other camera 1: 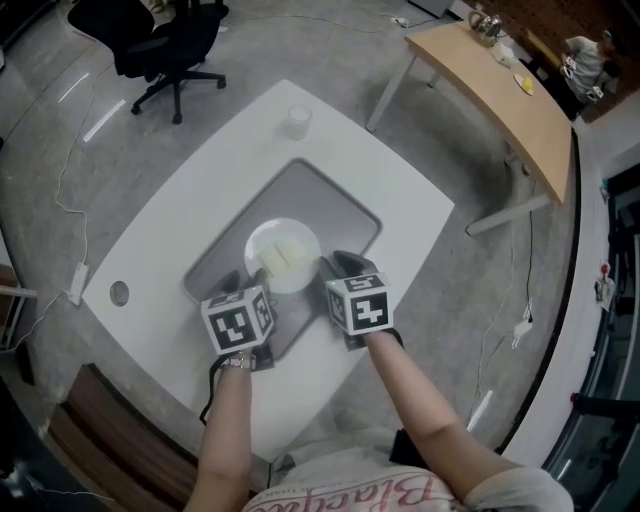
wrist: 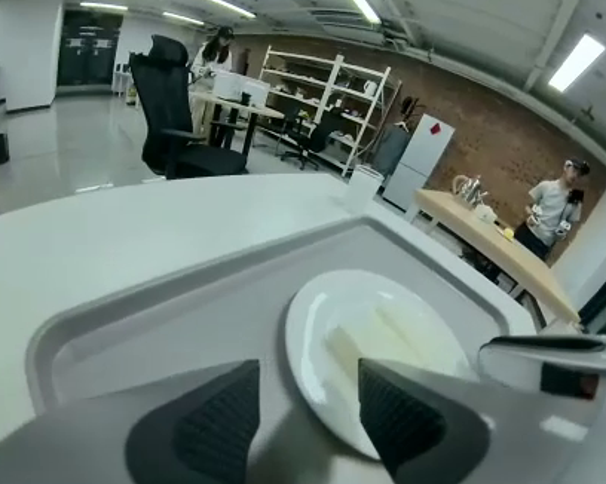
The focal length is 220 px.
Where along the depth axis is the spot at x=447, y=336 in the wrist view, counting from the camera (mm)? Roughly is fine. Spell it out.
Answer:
one hundred sixty-seven millimetres
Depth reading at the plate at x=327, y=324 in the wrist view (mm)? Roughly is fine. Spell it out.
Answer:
one hundred forty-five millimetres
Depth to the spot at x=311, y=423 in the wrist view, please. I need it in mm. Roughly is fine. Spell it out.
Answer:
ninety-six millimetres
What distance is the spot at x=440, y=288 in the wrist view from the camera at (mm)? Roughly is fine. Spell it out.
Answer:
two hundred forty millimetres
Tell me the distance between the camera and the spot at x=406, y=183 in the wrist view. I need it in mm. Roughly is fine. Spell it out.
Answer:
three thousand one hundred twenty millimetres
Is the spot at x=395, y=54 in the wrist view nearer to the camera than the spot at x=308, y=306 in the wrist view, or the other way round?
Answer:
the spot at x=308, y=306 in the wrist view
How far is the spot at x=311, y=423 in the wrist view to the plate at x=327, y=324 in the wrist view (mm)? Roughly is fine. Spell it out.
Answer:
sixty-four millimetres
